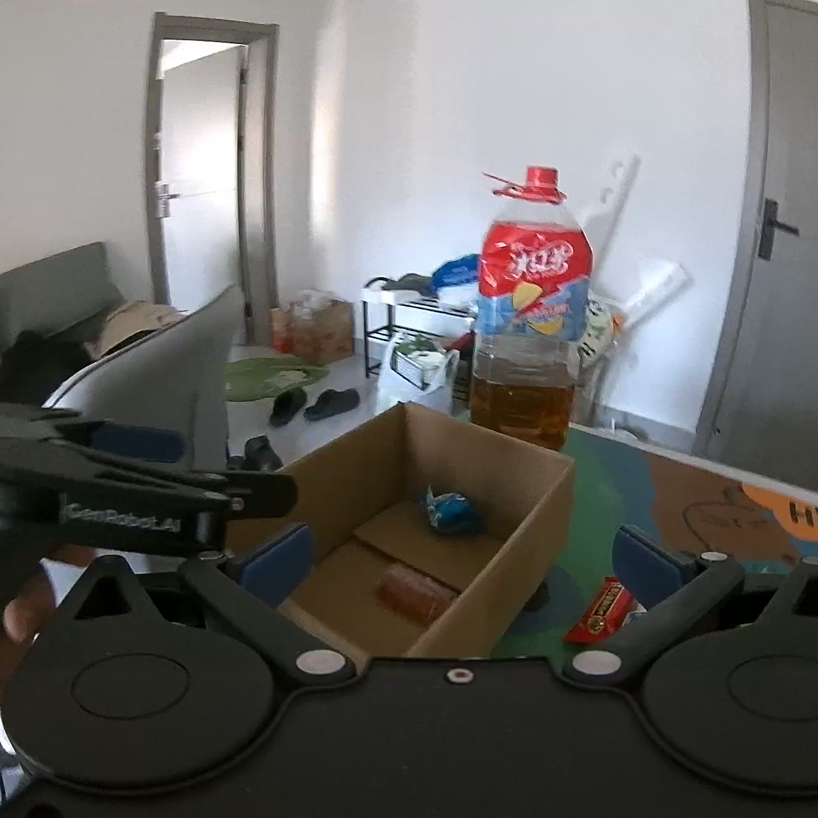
- If a flashlight at the red snack packet at pixel (612, 603) were aimed straight at the red snack bar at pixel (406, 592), which way across the photo would its beam point, right or left?
- Left
- Would denying that the blue packet at pixel (452, 515) is to the left of the red snack packet at pixel (612, 603) be a mistake?
- Yes
